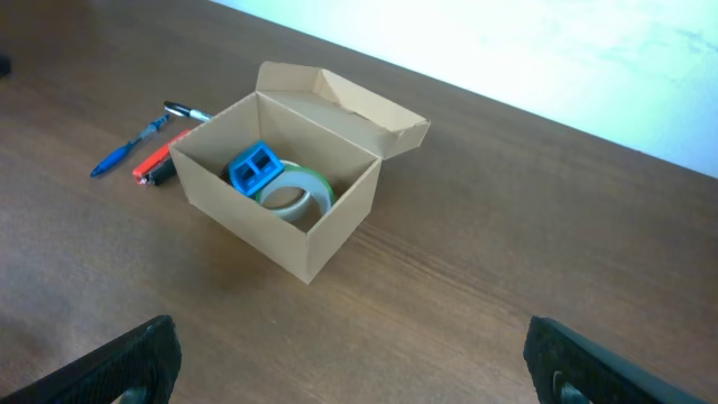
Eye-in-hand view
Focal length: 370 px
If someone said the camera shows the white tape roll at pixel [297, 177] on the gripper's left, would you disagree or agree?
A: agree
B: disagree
A
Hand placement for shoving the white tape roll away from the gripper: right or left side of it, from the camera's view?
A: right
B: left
A
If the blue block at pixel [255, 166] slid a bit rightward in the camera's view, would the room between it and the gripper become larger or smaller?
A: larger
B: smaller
B
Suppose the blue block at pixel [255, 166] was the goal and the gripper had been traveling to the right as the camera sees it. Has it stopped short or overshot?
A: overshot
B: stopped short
A
